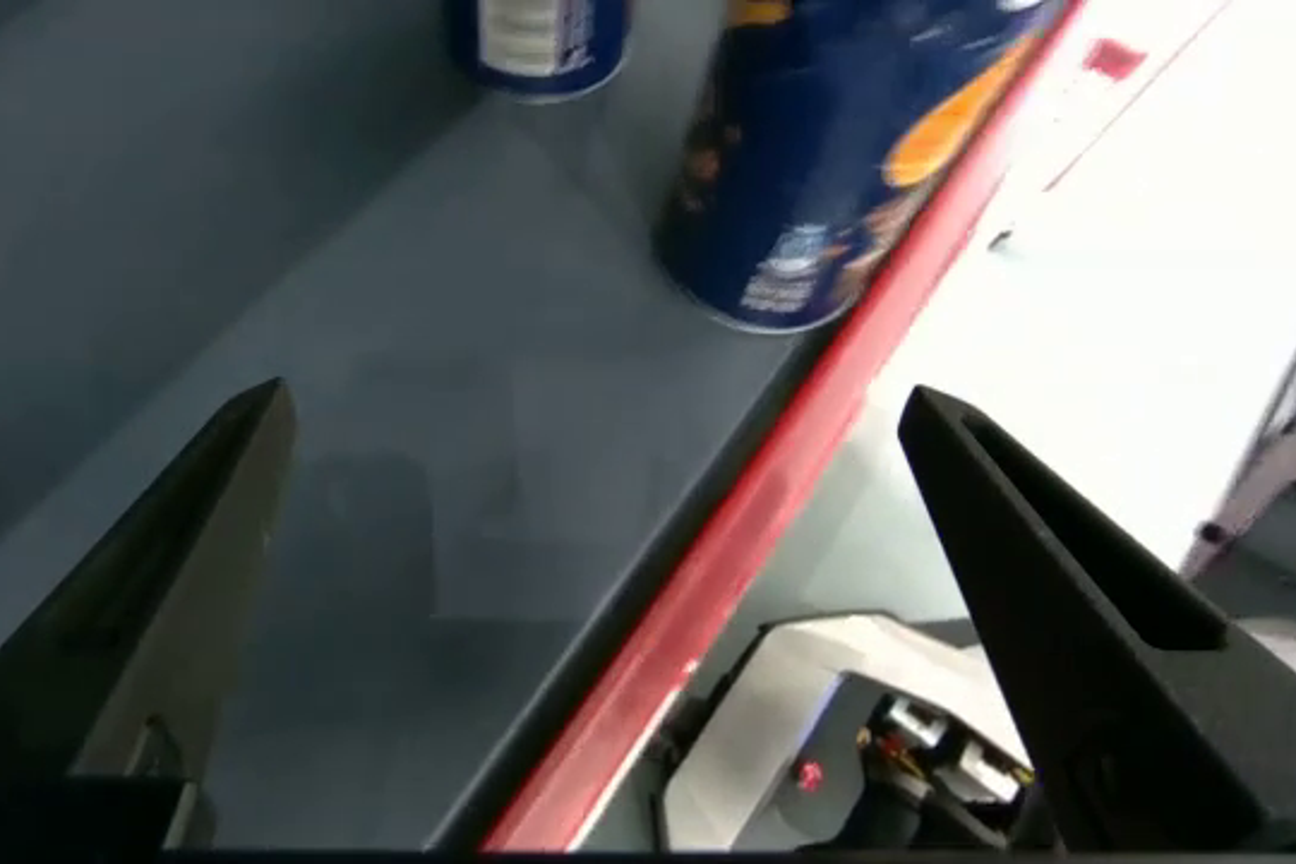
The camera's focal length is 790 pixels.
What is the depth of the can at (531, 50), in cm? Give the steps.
Physical size ~ 5.8 cm
Opposite edges: (450, 50), (625, 50)
Size in the image = 625 - 450 = 175 px
Depth = focal length * physical size / size in the image = 790 * 5.8 / 175 = 26.2 cm
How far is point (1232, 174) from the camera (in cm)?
153.7
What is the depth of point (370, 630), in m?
0.198
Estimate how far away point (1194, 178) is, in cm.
154.2
